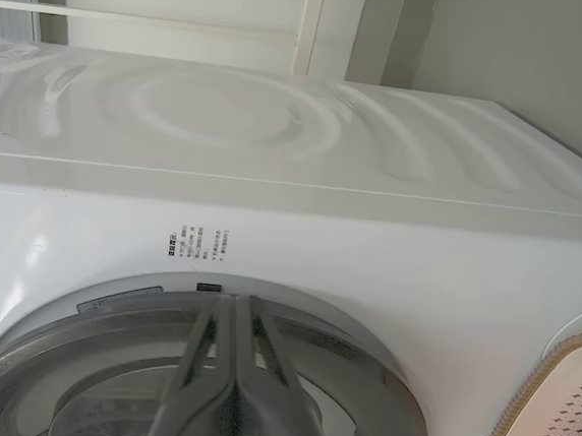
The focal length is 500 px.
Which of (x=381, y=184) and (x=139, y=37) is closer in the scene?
(x=381, y=184)

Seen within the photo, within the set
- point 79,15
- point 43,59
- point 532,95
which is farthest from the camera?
point 79,15

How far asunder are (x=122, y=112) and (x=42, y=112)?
82 mm

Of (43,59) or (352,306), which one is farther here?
(43,59)

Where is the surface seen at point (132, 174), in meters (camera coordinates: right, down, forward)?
(-0.132, -0.037, 0.402)

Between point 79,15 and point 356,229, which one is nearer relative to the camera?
point 356,229

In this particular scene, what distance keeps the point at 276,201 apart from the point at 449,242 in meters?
0.15

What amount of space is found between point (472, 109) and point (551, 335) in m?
0.37

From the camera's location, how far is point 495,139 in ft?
2.10

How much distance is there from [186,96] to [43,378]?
1.168 feet

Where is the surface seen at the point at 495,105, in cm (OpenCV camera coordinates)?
(29.8, -16.7, 79.0)

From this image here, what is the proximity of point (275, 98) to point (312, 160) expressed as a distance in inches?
7.44

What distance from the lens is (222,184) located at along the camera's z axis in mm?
415

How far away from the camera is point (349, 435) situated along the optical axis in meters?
0.49

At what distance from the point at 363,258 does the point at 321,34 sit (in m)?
0.95

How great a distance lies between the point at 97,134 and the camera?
454 millimetres

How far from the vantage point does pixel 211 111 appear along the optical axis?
0.56 m

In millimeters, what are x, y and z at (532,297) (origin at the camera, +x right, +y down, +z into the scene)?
(212, 71, 474)

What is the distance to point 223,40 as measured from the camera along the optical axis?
1.22 meters

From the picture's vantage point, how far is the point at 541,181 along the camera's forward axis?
1.802ft

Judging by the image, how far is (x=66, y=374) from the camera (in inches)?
16.83

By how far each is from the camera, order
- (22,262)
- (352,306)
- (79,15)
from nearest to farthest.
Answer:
1. (22,262)
2. (352,306)
3. (79,15)

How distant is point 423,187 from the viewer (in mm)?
480
